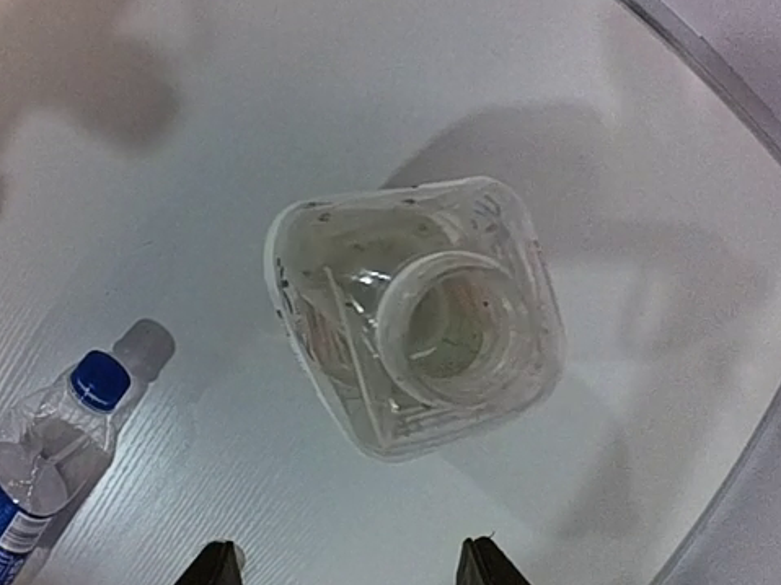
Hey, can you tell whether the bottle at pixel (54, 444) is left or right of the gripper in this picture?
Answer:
left
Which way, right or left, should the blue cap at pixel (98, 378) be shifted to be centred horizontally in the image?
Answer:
right
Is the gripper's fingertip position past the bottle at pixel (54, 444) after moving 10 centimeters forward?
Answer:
no
